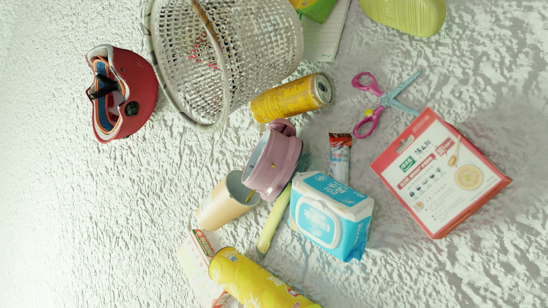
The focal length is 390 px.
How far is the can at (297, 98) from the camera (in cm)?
67.3
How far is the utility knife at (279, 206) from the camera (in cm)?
68.2
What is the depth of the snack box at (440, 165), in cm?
50.3
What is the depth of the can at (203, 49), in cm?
83.0
